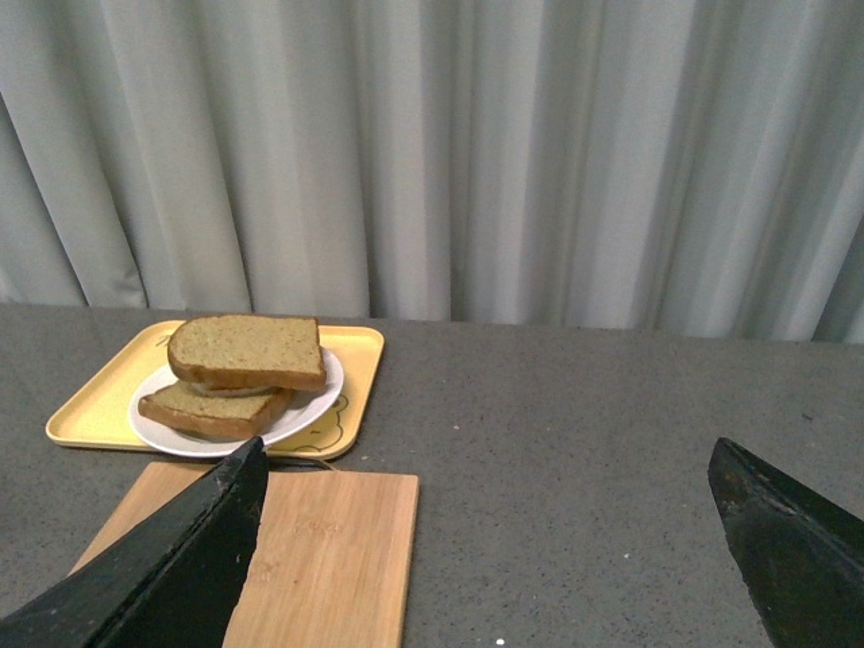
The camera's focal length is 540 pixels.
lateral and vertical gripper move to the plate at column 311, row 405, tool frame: 125 millimetres to the left / 248 millimetres down
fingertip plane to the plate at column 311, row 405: 331 millimetres
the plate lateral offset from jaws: 125 millimetres to the left
